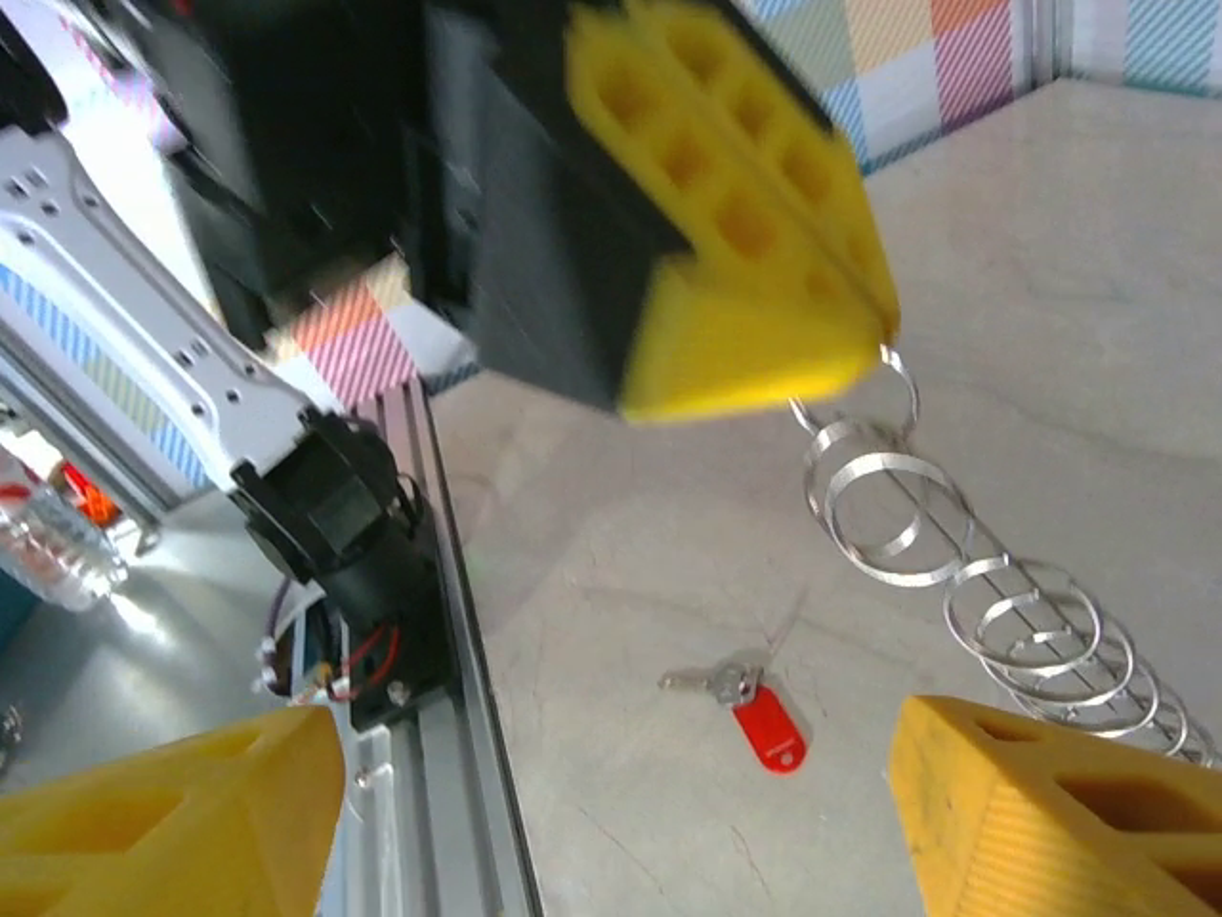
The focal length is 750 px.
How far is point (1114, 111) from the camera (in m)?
0.66
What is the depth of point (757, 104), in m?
0.11
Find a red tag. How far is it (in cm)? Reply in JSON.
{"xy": [774, 736], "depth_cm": 34.7}
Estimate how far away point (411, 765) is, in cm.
41.6
